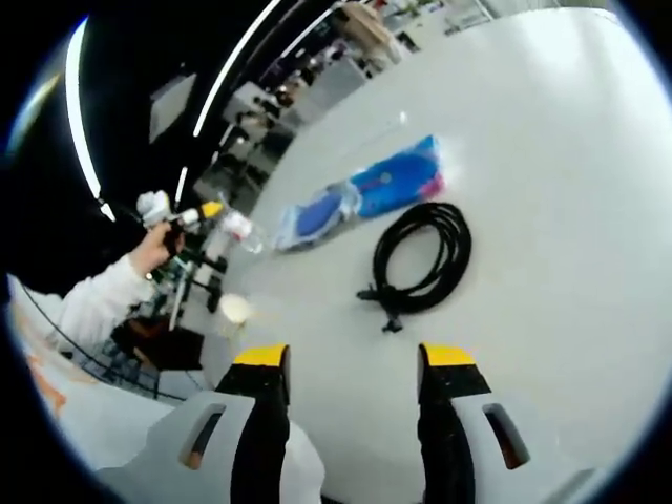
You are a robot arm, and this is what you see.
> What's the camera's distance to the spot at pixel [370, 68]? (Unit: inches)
79.1 in
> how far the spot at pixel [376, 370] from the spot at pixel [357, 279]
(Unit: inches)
4.2 in
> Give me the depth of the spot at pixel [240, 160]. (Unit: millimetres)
3716 mm
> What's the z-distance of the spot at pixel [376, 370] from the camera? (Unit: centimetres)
17.7 cm
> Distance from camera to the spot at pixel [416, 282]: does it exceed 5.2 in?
yes
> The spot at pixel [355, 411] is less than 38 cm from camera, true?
yes
